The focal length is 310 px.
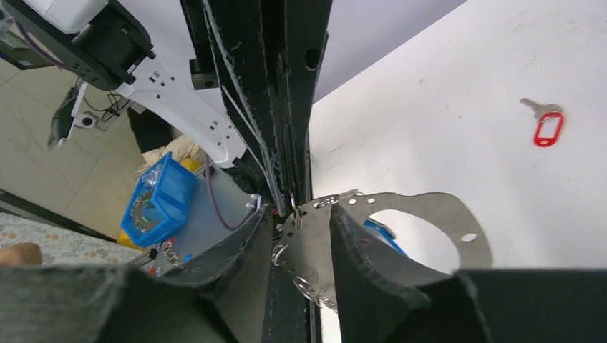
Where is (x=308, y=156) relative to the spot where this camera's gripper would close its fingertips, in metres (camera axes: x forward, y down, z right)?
(0.473, -0.054, 0.011)

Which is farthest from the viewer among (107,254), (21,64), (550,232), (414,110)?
(107,254)

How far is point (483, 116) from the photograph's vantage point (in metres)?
0.43

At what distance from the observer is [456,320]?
0.04 m

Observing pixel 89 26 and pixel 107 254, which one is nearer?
pixel 89 26

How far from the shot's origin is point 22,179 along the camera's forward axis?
211.6cm

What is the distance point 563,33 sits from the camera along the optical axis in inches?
16.61

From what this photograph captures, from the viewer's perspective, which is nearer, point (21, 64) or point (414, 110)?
point (414, 110)

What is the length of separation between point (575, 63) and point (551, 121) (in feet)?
0.31

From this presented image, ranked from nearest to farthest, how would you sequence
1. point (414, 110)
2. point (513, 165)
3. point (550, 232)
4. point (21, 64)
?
point (550, 232), point (513, 165), point (414, 110), point (21, 64)

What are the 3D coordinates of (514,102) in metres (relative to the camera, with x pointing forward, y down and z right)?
(0.410, -0.096, 0.281)

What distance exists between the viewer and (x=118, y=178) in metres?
2.67

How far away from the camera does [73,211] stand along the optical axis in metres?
2.29

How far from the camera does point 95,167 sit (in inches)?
99.67

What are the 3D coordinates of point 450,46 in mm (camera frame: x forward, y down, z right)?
(560, -234, 268)

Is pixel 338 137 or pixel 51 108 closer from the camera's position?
pixel 338 137

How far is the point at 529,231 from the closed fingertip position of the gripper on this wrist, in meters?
0.29

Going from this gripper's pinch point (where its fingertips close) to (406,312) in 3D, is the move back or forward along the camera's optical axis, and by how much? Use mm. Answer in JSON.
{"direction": "back", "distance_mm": 102}

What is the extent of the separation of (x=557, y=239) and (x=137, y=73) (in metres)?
0.53

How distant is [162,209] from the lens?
2.622 ft

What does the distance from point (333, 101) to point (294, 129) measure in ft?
1.93

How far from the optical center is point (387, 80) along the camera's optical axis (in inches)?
24.69

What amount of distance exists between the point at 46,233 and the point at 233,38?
103.80 inches

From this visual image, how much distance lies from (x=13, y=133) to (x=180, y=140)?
1.10 meters

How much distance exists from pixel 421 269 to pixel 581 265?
0.30 metres

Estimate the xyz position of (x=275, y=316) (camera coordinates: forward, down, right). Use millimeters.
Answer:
(458, 213, -42)

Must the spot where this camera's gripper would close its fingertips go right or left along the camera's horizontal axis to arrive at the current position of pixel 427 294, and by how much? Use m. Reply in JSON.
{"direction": "right", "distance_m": 0.018}
